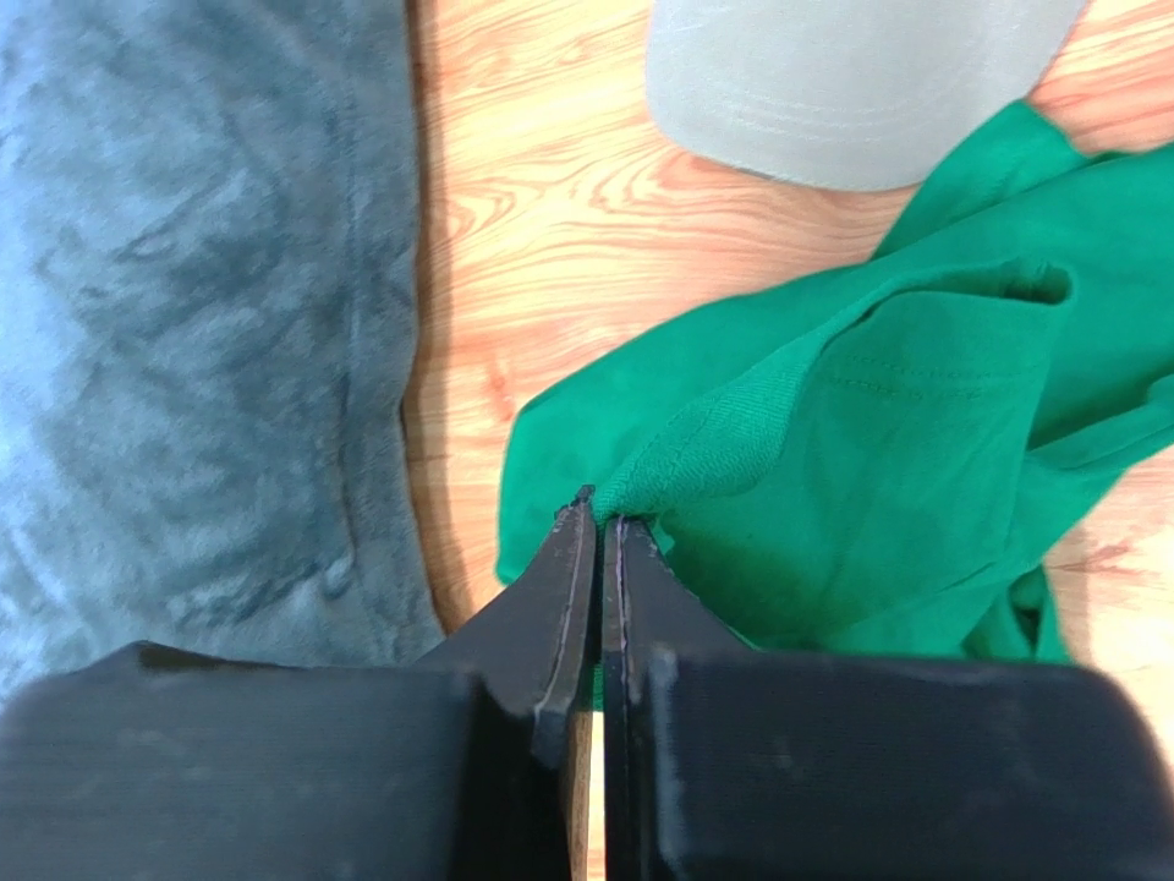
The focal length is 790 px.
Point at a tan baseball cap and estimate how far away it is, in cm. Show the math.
Location: (822, 93)
Endpoints: (647, 95), (1022, 95)
Size in the image = 1022 - 647 = 375 px
Physical size ~ 14.5 cm
Depth = focal length * physical size / size in the image = 790 * 14.5 / 375 = 30.5 cm
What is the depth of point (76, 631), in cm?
40.0
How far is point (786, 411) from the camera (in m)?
0.148
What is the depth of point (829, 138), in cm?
28.6
